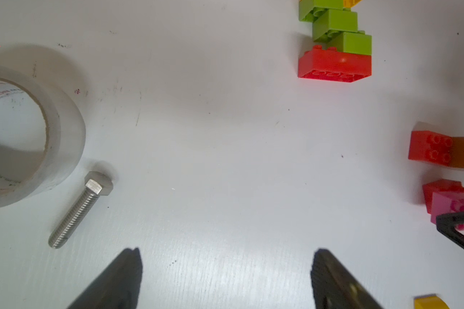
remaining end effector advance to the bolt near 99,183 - 9.7 cm
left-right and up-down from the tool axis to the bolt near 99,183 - 10.7 cm left, then 4.4 cm down
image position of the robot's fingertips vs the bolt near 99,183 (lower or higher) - lower
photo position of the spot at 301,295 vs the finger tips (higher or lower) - lower
